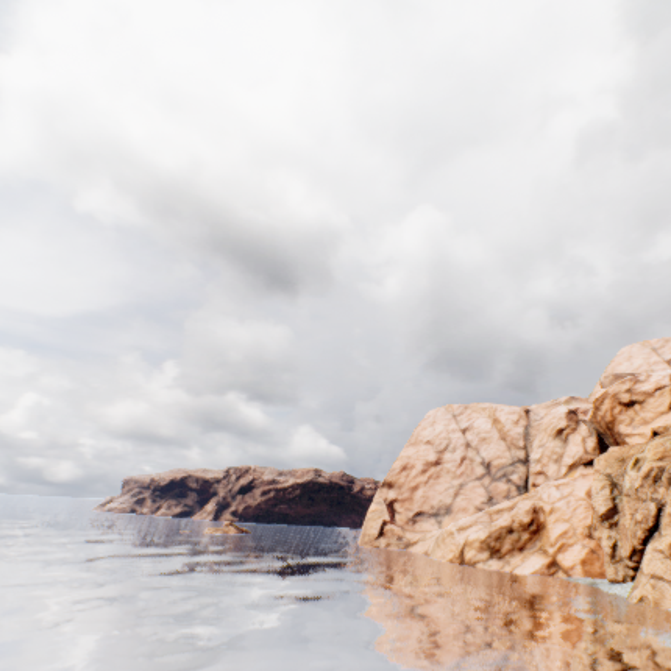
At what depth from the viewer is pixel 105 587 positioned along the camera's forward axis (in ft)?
117

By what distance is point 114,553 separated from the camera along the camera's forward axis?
55722 mm

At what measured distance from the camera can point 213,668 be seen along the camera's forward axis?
63.4 ft

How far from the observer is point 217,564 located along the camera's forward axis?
49992mm

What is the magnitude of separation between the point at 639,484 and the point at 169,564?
45.9 meters

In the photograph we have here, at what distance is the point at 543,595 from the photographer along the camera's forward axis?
38279mm

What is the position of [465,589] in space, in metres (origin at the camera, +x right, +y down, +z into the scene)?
(11.29, 22.06, 40.06)

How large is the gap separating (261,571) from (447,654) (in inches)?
1100

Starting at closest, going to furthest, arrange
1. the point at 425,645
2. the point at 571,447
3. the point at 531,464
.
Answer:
the point at 425,645
the point at 571,447
the point at 531,464

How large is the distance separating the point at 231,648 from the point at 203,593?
13986 millimetres

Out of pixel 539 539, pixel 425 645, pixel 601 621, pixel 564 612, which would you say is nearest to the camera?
pixel 425 645

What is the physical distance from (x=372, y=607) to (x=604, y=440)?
1916 inches

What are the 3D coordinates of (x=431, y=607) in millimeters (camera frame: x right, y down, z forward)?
(6665, 18919, 32128)

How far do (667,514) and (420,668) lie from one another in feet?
104

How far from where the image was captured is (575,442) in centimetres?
6683

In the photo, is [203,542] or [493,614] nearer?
[493,614]

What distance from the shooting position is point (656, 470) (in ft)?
142

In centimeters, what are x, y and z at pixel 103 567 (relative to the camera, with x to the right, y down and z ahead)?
(-2034, 2097, 4494)

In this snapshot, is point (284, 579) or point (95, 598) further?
point (284, 579)

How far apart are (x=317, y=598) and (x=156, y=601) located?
1049 centimetres

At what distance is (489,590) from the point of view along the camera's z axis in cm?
3971

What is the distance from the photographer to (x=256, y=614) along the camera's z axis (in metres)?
28.8
